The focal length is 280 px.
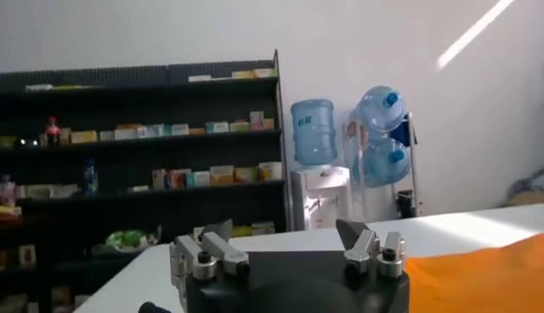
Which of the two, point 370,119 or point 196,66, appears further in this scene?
point 196,66

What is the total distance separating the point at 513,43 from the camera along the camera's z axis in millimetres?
2130

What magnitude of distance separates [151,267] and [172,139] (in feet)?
4.118

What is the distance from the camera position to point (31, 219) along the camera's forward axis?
4.560 feet

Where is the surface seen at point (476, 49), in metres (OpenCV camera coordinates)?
(1.535, -0.830, 2.099)

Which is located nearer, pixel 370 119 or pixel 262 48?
pixel 370 119

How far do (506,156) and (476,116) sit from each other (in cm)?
39.7

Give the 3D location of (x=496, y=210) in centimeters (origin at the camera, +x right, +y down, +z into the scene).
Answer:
(55.8, 12.9, 69.3)

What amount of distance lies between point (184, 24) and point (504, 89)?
2426 mm

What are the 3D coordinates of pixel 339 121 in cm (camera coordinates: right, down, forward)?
(46.4, -27.0, 199.3)

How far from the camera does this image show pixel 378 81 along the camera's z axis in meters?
2.025

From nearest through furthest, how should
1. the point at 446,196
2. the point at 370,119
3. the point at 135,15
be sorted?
the point at 370,119, the point at 135,15, the point at 446,196

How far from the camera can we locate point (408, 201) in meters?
1.864

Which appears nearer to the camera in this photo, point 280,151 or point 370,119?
point 370,119

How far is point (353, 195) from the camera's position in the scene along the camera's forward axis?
1.816 meters

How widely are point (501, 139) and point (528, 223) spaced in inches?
79.09

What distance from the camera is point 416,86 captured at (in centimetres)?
205.6

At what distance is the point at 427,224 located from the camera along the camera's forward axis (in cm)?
62.9

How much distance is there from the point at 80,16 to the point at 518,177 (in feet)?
11.056

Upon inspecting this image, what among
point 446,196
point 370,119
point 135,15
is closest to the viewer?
point 370,119

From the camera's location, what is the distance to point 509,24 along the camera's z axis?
2.123 metres

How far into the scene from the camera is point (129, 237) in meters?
1.628

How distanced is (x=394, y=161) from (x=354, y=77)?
74.2 centimetres
